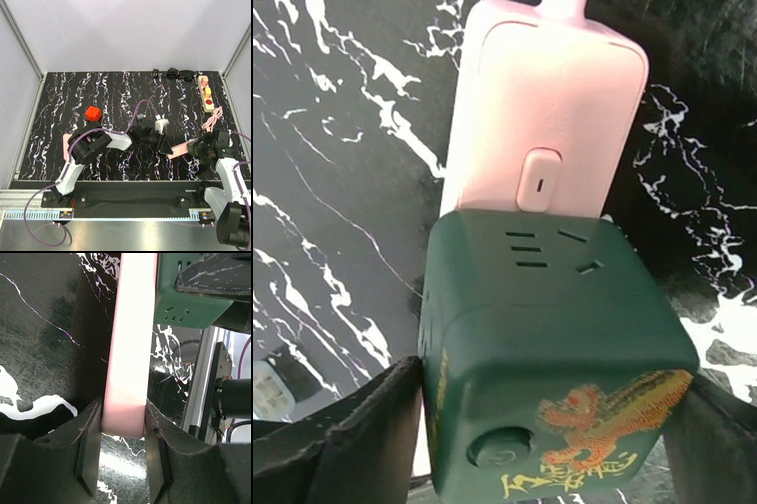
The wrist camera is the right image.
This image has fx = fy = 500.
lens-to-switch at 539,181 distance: 0.129 metres
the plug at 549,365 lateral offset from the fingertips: 0.002 metres to the right
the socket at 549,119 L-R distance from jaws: 0.002 metres to the right
